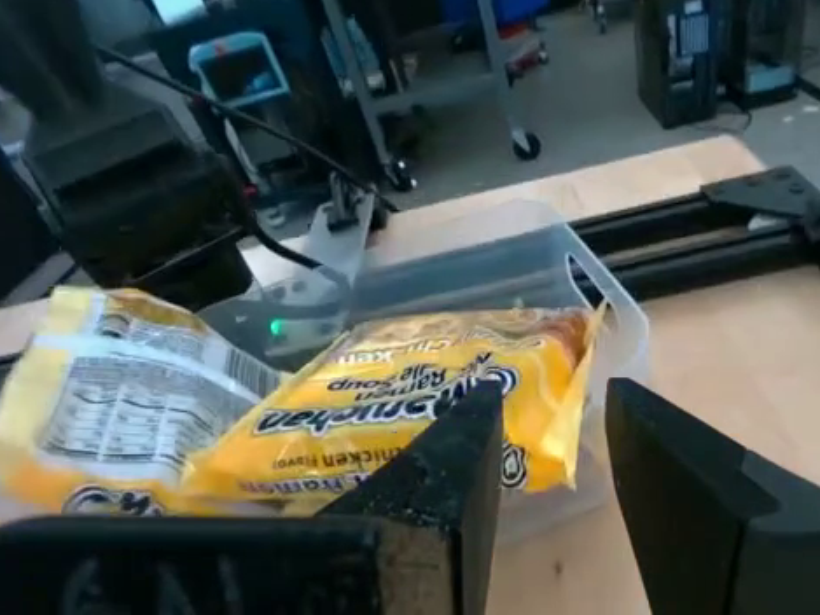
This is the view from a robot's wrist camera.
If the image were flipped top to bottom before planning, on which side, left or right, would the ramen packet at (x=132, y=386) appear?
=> Left
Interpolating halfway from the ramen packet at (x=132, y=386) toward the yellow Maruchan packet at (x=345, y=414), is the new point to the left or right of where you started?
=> Right
